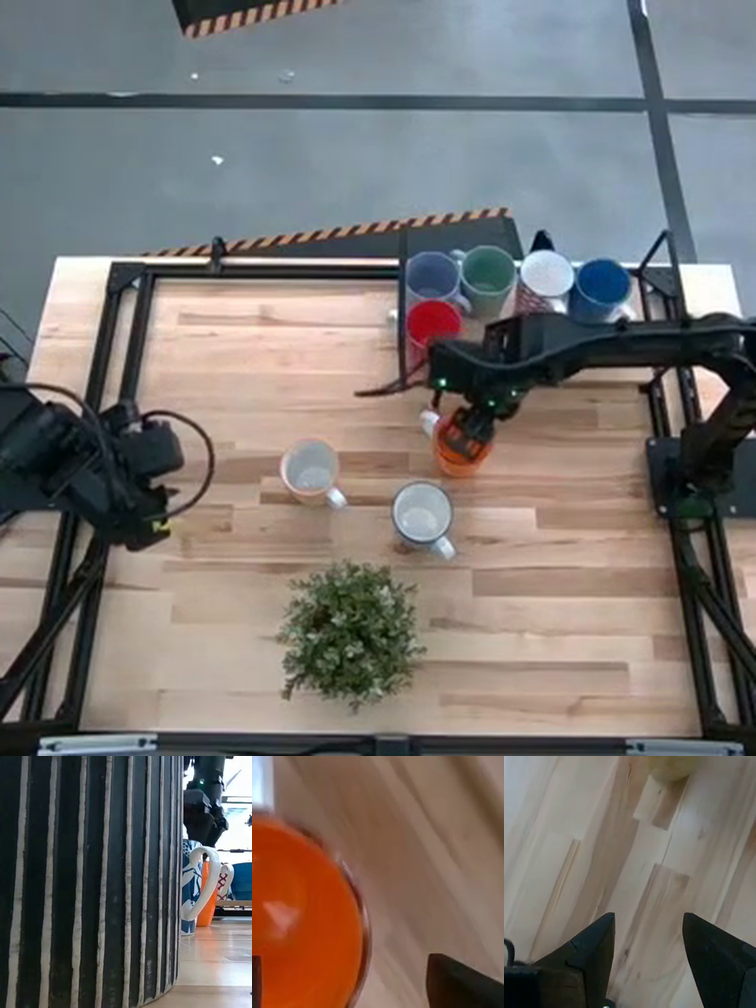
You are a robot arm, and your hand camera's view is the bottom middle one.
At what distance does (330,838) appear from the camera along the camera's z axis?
22.3 centimetres

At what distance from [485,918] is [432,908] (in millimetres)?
32

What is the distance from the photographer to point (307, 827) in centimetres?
22.1

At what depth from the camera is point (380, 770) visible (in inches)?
8.81

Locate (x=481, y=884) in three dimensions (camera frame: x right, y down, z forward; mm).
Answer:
(57, 2, 244)

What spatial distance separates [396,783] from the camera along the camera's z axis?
226mm

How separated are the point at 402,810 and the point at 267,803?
0.07 m

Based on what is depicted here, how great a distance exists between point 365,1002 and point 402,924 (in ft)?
0.17

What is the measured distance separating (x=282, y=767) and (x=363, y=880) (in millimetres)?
76

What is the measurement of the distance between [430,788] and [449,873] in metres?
0.05

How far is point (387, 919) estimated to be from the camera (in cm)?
23.7

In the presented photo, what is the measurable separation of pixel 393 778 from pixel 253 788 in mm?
76

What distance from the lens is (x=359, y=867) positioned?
0.23 meters

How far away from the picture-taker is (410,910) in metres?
0.24

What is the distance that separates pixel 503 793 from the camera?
0.629 ft

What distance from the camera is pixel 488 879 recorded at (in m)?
0.24

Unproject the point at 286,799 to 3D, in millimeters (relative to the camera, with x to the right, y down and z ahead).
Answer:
(-50, -44, 216)

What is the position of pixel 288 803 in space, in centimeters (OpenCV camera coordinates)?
(-4.9, -4.3, 21.7)
